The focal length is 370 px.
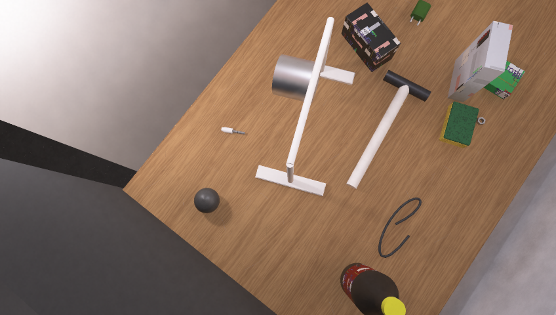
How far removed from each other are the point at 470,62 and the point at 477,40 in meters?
0.046

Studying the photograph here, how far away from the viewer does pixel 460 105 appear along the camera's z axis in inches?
33.53

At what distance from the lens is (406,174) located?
859mm

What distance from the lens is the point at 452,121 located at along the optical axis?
2.775 feet

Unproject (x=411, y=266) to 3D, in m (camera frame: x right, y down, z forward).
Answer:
(0.292, 0.238, 0.821)

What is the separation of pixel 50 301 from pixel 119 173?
1.559 meters

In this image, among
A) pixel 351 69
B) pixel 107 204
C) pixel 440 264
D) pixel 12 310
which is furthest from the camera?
pixel 351 69

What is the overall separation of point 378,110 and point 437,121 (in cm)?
13.9

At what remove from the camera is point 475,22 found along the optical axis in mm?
923

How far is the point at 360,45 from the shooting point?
2.861 ft

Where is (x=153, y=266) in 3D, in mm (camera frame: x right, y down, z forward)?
(-182, 160, 550)

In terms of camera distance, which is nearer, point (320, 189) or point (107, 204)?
point (107, 204)

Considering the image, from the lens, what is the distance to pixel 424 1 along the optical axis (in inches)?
35.93

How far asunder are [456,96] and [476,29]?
19.4cm

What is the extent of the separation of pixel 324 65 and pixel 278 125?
0.173 metres

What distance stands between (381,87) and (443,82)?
147 mm

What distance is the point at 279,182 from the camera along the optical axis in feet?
2.800

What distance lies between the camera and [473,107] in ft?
2.788

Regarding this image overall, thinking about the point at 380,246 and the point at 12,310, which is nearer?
the point at 12,310

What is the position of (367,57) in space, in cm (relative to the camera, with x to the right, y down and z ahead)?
(21.0, -23.4, 87.8)

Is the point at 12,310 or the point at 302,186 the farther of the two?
the point at 302,186

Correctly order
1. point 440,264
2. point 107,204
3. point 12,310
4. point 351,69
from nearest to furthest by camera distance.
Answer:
point 12,310
point 107,204
point 440,264
point 351,69

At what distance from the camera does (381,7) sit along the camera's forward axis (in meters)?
0.939
